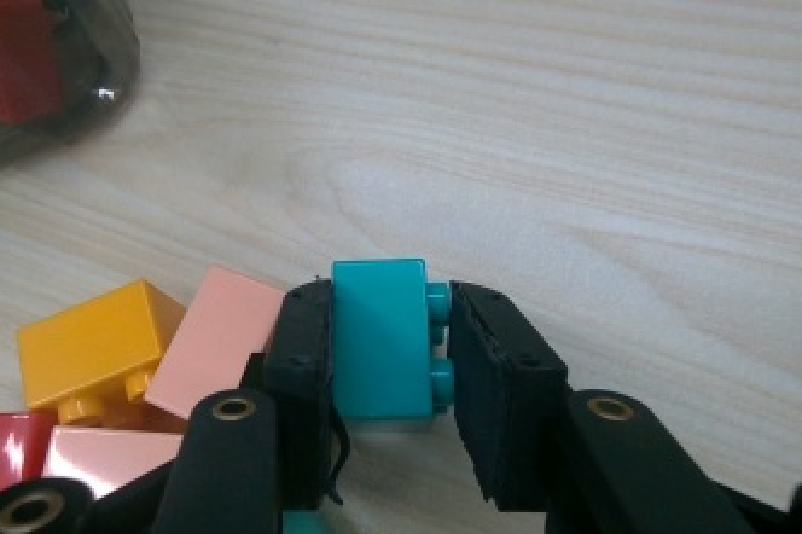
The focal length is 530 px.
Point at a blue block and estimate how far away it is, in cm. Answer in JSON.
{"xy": [392, 380], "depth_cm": 9.1}
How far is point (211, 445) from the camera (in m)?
0.06
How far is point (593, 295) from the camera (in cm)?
13.2
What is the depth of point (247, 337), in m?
0.11
